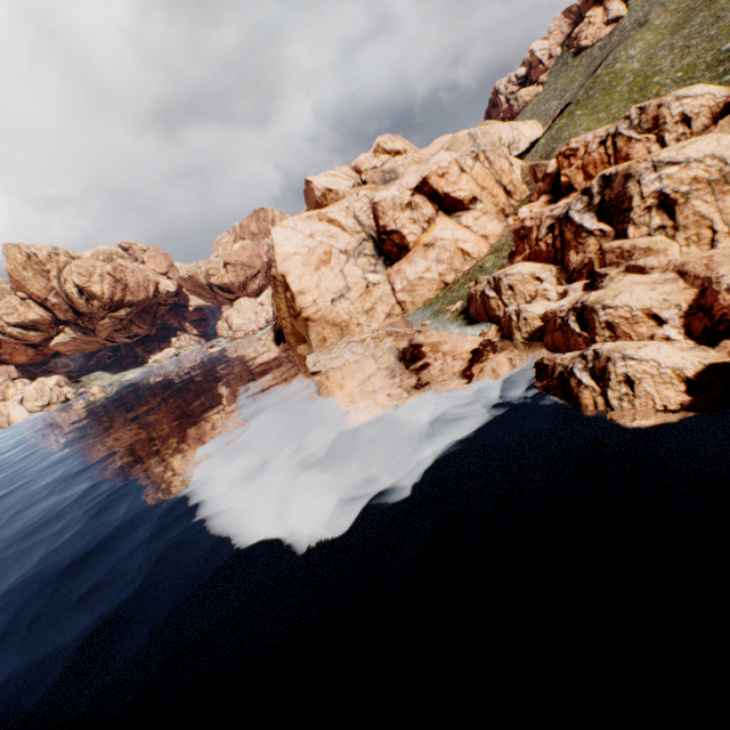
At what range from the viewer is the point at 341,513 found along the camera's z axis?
50.5ft

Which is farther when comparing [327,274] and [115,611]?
[327,274]

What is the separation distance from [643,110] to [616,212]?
30.9 metres

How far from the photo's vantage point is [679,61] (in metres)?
62.6

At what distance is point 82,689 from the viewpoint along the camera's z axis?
11.5m

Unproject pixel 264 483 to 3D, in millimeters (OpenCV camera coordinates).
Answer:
(-5605, 6555, 20266)

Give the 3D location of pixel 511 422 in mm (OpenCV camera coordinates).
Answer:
(7027, 2762, 17500)

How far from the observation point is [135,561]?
56.9 feet

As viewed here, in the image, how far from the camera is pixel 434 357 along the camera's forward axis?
3077 centimetres

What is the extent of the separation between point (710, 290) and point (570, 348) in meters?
6.60

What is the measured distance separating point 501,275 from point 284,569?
90.7 feet

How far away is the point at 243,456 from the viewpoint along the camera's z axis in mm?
24766

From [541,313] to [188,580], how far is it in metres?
26.0

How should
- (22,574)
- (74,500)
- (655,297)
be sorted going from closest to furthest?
(655,297)
(22,574)
(74,500)

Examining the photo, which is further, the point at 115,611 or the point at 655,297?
the point at 655,297

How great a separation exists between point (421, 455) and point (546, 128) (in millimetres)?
90878

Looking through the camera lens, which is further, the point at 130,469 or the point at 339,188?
the point at 339,188

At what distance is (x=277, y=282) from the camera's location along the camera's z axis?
57.7 m

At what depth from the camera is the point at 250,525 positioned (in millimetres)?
16875

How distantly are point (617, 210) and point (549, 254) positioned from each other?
5.53 meters

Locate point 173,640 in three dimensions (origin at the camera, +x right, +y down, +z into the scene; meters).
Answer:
(-6.35, 9.16, 12.13)

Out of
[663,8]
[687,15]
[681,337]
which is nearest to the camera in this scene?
[681,337]

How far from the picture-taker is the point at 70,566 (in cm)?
1895
